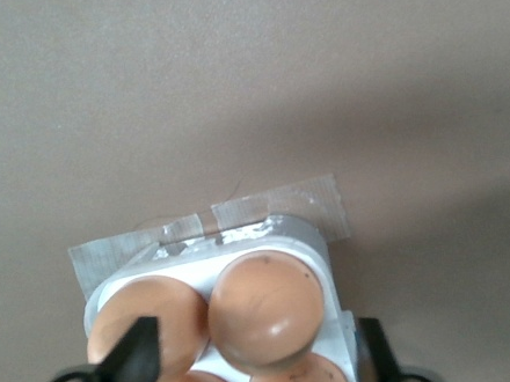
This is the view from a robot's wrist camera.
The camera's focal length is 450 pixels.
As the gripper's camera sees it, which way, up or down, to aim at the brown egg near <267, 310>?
up
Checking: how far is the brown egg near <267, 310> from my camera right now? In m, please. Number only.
0.153
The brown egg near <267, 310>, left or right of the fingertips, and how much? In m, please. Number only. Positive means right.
0.003
